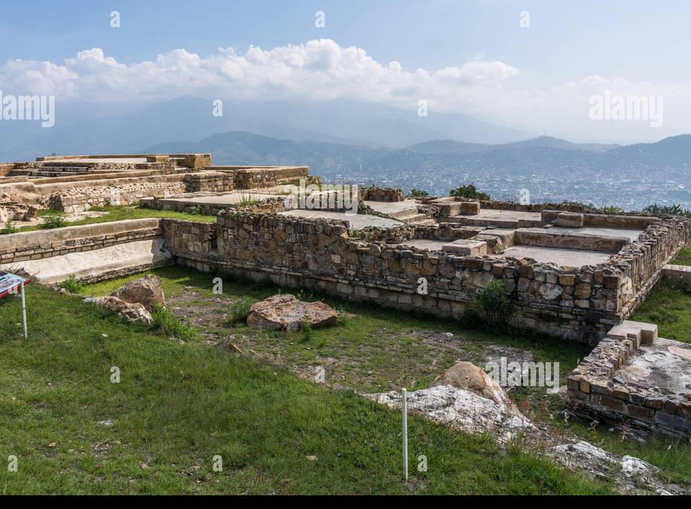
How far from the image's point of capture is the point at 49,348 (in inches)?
280

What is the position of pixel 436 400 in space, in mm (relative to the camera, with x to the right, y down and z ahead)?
(1051, 1692, 6090)

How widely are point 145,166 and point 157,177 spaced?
14.4 feet

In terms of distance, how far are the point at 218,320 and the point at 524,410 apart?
6.24 metres

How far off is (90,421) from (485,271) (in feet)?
24.7

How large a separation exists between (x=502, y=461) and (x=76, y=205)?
1710 cm

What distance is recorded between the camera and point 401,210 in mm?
18266

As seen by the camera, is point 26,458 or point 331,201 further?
point 331,201

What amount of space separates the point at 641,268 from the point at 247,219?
30.8 feet

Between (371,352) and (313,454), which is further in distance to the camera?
(371,352)

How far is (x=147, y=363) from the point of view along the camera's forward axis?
22.5 feet

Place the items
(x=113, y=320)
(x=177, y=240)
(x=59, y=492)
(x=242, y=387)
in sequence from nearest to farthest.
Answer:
(x=59, y=492), (x=242, y=387), (x=113, y=320), (x=177, y=240)

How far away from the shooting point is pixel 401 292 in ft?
37.5

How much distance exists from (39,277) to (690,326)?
14204 millimetres

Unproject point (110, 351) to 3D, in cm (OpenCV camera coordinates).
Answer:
(-329, 136, 709)

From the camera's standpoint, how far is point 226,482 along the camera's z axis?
14.3ft

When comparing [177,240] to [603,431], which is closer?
[603,431]

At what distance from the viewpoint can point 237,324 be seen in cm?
1032

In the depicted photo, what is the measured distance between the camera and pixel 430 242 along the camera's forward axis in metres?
14.4

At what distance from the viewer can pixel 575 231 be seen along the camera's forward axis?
49.8ft

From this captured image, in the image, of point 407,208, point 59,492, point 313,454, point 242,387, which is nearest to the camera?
point 59,492

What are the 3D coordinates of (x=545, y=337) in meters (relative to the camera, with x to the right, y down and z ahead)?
(3.66, 1.50, 9.64)

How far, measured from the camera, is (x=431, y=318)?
10.9m
